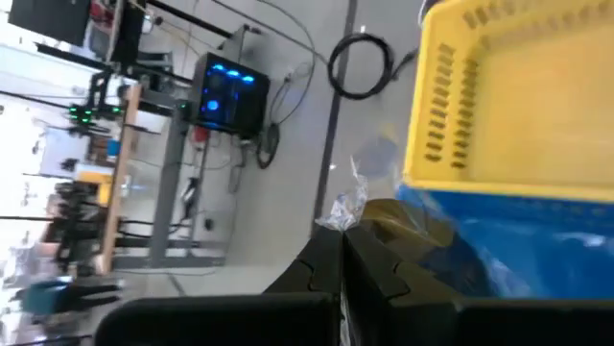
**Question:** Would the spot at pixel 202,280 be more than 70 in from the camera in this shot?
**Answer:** yes

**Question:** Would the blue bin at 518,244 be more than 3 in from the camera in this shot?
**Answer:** yes

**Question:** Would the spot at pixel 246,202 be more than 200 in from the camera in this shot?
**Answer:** no

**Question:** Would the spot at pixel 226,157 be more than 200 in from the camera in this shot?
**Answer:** no

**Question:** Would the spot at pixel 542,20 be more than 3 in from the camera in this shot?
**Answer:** yes

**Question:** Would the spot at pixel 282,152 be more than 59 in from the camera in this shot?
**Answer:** yes

